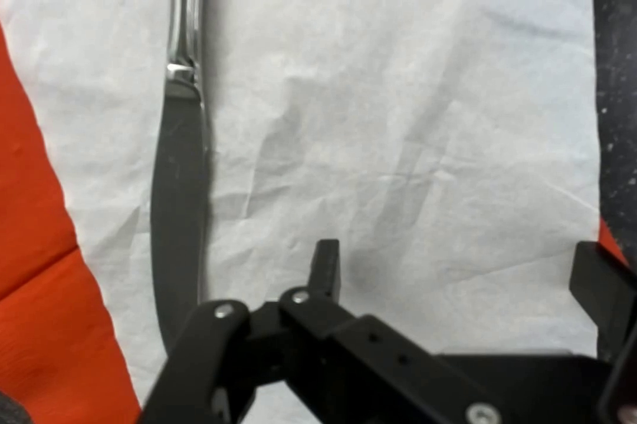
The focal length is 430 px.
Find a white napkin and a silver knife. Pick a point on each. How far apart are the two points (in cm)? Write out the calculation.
White napkin: at (401, 109), depth: about 15.5 cm
Silver knife: at (181, 164), depth: about 16.4 cm
Difference in the image plane: about 8.5 cm
Depth difference = 16.4 - 15.5 = 0.9 cm
Total distance = sqrt(difference in the image plane^2 + depth difference^2) = sqrt(8.5^2 + 0.9^2) = 8.5 cm
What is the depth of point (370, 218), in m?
0.17
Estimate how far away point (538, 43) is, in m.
0.15
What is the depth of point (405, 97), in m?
0.15
